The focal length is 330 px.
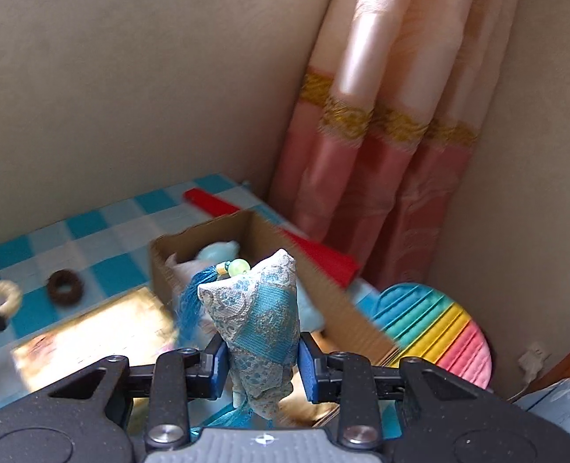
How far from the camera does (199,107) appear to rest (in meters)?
0.464

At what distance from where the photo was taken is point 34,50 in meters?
0.233

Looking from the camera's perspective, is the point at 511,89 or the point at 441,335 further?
the point at 511,89

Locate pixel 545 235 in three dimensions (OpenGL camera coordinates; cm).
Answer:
(78.7, 1.2, -76.4)

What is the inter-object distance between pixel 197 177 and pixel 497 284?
0.947 meters

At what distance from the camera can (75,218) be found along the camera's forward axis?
0.393 metres

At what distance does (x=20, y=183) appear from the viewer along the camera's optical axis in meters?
0.305

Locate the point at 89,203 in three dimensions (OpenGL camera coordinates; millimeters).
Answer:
(-274, 45, -408)

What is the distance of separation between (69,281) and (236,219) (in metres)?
0.202

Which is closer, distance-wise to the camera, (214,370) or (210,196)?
(214,370)

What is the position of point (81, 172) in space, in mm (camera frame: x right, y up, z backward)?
(-266, 85, -372)

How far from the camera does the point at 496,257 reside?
89.2 cm

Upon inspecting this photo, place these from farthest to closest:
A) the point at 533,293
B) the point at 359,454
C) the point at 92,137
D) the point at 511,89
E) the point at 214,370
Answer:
the point at 533,293 > the point at 511,89 > the point at 92,137 > the point at 214,370 > the point at 359,454

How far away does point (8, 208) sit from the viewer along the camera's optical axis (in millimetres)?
305

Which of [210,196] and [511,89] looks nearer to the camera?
[210,196]

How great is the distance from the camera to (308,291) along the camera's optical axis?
34.6cm

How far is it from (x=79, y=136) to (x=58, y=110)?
0.160 ft

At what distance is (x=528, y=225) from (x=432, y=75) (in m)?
0.641

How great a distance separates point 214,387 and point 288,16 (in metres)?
0.556

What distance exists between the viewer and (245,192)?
1.795ft

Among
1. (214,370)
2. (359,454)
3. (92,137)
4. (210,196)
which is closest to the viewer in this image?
(359,454)

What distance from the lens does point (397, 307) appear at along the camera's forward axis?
41.3 cm

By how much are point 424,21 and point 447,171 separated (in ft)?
1.622
